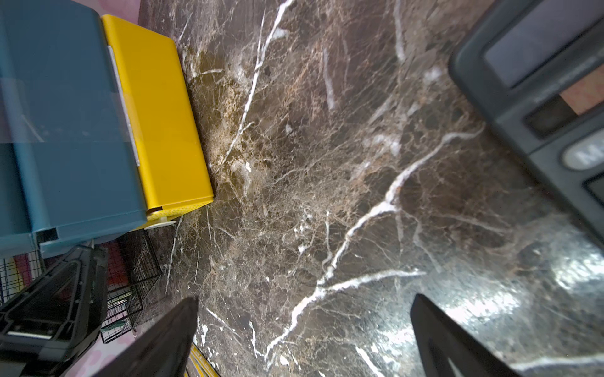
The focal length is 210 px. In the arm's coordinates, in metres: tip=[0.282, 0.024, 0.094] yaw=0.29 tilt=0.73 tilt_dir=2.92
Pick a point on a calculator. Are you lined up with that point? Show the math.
Calculator: at (540, 82)
Where the gripper would land if lowered vertically: (369, 248)
Error right in the image ≈ 0.074 m
Error up in the image ≈ 0.091 m
Image right, in the arm's axes = (cos(yaw), sin(yaw)) = (cos(0.29), sin(0.29)) = (0.958, 0.286)
Image up, in the arm's axes = (-sin(yaw), cos(yaw)) = (-0.286, 0.958)
Move = error right × image right + error up × image up = 0.074 × (0.958, 0.286) + 0.091 × (-0.286, 0.958) = (0.045, 0.108) m
Goal = tip + move = (0.282, 0.024) + (0.045, 0.108) = (0.327, 0.132) m
Distance to move = √(0.045² + 0.108²) = 0.117 m
Lined up (within 0.02 m)? 0.117 ≥ 0.02, so no
